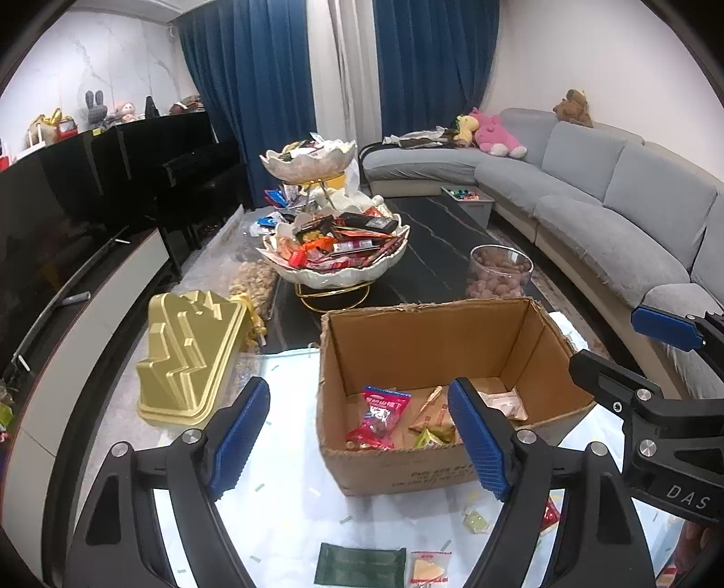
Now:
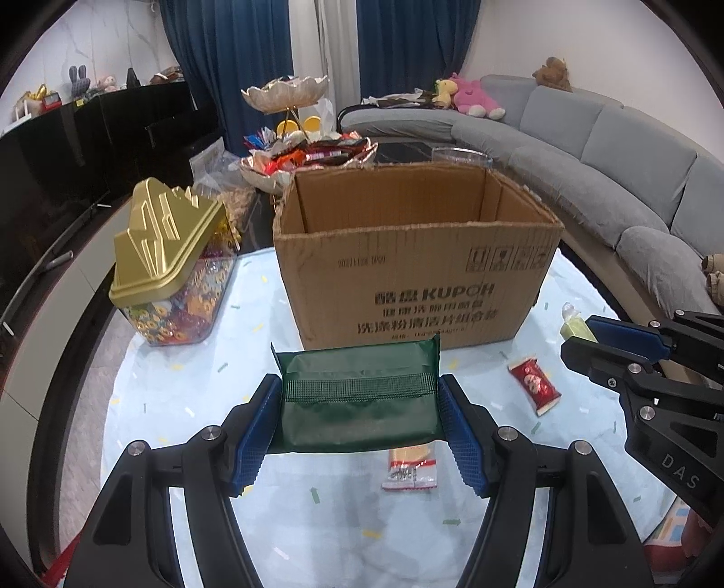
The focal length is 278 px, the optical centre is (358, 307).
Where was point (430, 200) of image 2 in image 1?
[469, 334]
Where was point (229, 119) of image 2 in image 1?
[250, 156]
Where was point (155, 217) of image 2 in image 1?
[177, 342]
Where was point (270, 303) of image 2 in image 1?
[304, 425]
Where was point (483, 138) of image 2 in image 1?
[507, 183]
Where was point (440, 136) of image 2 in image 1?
[463, 179]
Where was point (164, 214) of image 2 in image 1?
[187, 337]
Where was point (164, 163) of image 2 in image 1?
[184, 201]
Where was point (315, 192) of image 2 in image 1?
[350, 331]
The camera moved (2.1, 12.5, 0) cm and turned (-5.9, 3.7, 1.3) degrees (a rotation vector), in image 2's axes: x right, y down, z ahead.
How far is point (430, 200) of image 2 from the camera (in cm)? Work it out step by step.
In image 1: (469, 334)
Lens distortion: too large to triangulate
Depth by eye ≈ 30.7 cm
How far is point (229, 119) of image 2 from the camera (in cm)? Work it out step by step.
In image 1: (250, 156)
Lens distortion: too large to triangulate
Depth by eye ≈ 187.9 cm
